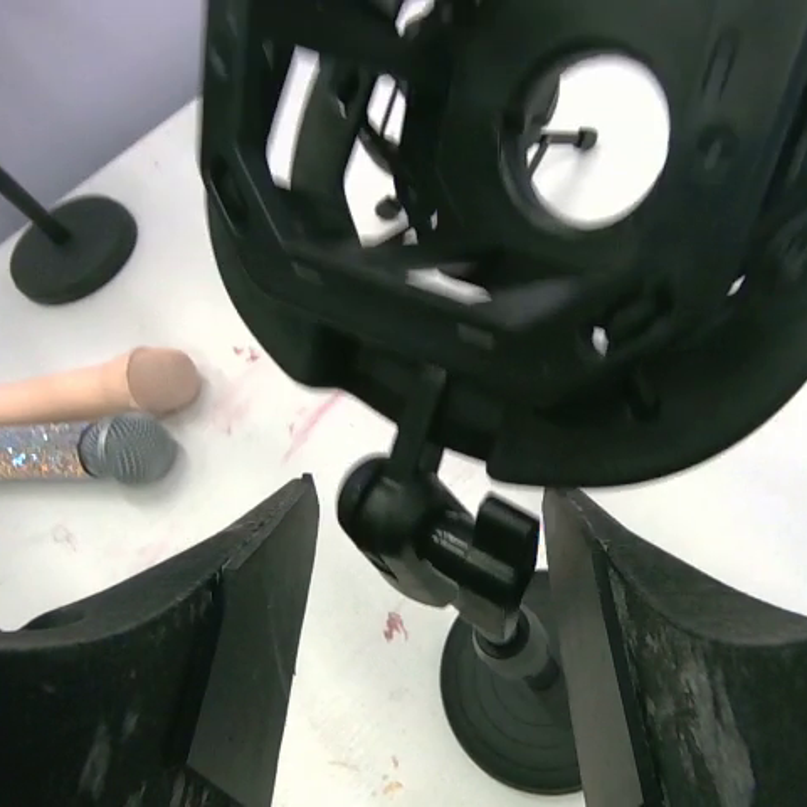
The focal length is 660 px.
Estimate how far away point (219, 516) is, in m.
0.433
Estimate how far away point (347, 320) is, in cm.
10.8
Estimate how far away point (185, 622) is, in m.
0.078
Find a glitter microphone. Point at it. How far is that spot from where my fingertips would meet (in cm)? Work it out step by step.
Where the fingertips would meet: pixel (429, 494), depth ≈ 14.9 cm
Glitter microphone: pixel (15, 451), depth ≈ 45.4 cm
Ahead = object depth - fingertip depth = 45.4 - 14.9 = 30.5 cm
Right of the fingertips ≈ -30.1 cm
Down from the fingertips ≈ 1.1 cm
Total distance = sqrt(ahead^2 + right^2 + down^2) = sqrt(30.5^2 + (-30.1)^2 + 1.1^2) = 42.9 cm
